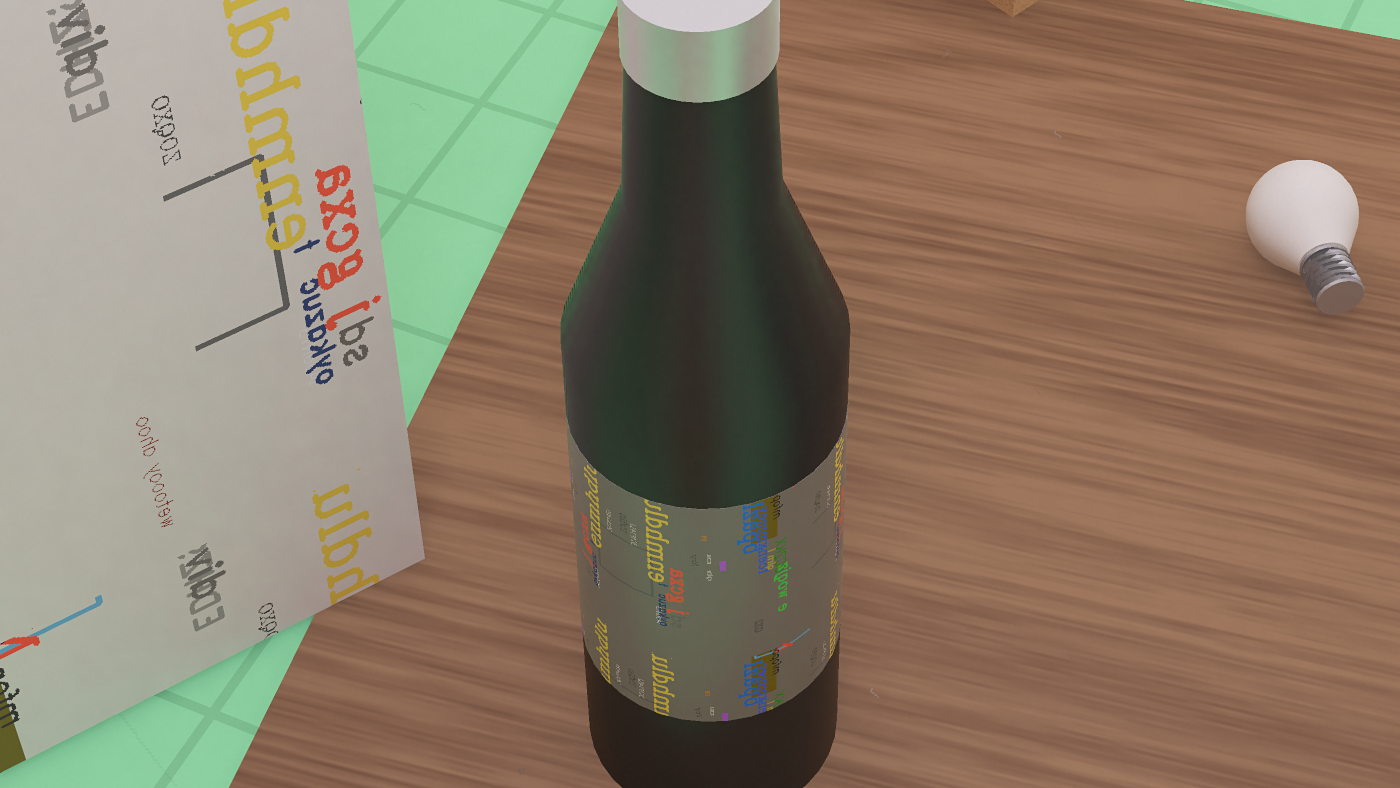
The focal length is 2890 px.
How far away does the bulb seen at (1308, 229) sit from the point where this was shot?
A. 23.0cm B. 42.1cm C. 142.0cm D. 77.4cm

D. 77.4cm

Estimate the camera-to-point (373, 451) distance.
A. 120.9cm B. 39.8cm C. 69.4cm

C. 69.4cm

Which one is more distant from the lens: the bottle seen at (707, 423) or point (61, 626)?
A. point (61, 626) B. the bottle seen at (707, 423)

A. point (61, 626)

